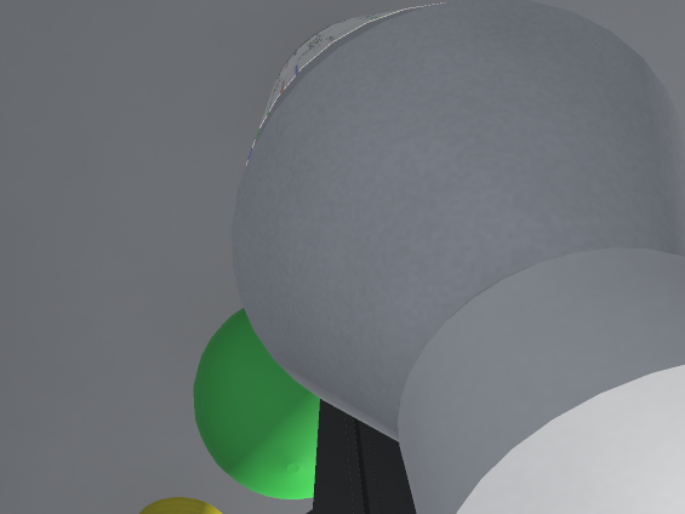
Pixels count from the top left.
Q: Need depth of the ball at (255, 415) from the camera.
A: Somewhere near 14.1 centimetres.
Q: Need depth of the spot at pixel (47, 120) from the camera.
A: Somewhere near 16.2 centimetres.
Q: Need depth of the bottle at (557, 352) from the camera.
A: Somewhere near 3.0 centimetres.
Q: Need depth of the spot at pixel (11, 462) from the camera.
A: Somewhere near 21.8 centimetres.
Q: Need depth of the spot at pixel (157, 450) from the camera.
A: Somewhere near 22.1 centimetres.
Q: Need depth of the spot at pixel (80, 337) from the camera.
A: Somewhere near 19.5 centimetres.
